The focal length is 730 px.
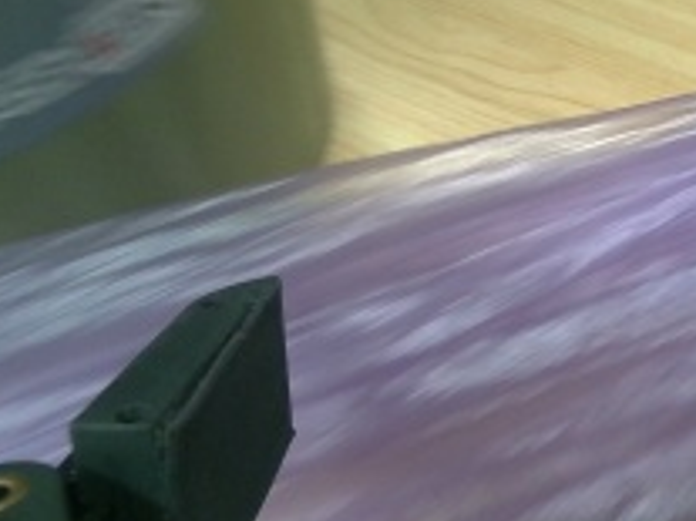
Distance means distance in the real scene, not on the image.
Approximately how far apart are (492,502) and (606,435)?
0.085 feet

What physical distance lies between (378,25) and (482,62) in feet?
0.126

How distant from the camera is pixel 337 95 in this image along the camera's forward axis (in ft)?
0.705

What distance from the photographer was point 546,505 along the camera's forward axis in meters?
0.135

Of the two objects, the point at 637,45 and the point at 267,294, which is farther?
the point at 637,45

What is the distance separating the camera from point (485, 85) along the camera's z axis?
0.669 feet

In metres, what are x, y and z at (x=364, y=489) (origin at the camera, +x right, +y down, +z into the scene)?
(0.004, 0.045, 0.146)

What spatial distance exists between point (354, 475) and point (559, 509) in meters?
0.041

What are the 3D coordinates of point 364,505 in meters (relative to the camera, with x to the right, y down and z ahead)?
(0.004, 0.048, 0.144)

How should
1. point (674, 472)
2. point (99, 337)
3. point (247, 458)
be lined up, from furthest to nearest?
point (99, 337)
point (674, 472)
point (247, 458)

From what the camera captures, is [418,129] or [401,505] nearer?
[401,505]

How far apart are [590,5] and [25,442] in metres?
0.188

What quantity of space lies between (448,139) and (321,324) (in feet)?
0.211

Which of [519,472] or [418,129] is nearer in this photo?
[519,472]

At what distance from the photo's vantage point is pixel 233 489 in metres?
0.081

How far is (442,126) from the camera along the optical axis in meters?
0.199

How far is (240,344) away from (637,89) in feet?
0.493

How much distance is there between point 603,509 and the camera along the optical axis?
132 millimetres

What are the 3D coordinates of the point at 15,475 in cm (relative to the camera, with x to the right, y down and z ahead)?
(-2.9, 1.9, 7.1)

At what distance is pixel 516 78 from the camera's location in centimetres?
20.3

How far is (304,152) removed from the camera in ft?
0.657

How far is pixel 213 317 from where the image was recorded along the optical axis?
0.298ft

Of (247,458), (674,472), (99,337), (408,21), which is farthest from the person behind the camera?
(408,21)
